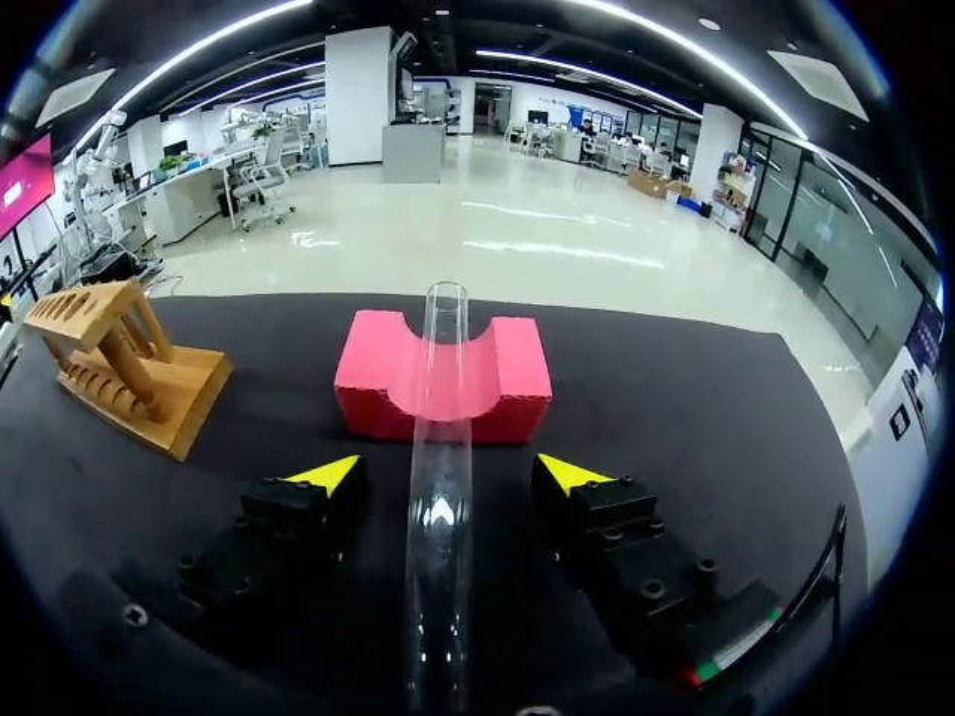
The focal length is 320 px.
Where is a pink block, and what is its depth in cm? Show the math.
Location: (505, 399)
Edge pixels: (338, 372), (550, 383)
Apparent span = √((550 − 338)² + (383 − 372)²) = 212 px
Actual span ≈ 7.8 cm
Depth = focal length × actual span / apparent span = 320 × 7.8 / 212 = 11.8 cm
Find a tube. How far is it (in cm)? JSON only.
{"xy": [439, 500], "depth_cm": 8.8}
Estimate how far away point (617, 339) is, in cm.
19.6
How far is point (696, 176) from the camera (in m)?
3.864
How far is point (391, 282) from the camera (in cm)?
172.6
